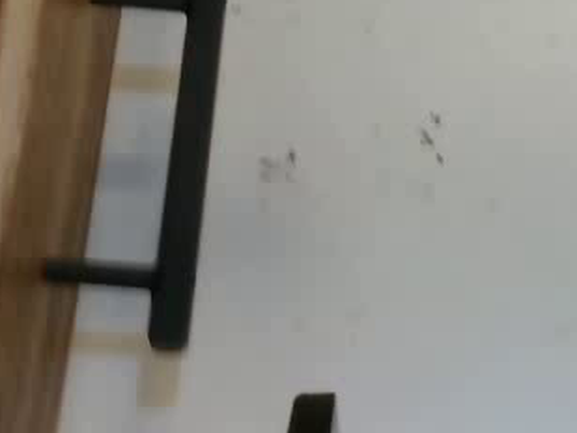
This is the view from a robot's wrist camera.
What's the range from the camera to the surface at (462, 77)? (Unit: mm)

Maybe 528 mm.

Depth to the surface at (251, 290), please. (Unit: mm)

It's about 494 mm away.

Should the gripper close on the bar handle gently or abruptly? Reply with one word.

Gently

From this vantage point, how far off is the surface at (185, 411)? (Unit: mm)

474 mm or so.

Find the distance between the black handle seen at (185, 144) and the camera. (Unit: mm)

The black handle seen at (185, 144) sits about 445 mm away.

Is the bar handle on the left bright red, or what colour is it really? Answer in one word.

Black

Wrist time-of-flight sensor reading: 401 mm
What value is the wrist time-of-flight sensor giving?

The wrist time-of-flight sensor reads 401 mm.

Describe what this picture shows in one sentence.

A black bar handle is fixed to a brown wood-grained surface on the left, beside a pale surface with a few dark smudges, and a dark tip pokes in at the bottom edge.

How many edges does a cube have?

Twelve edges

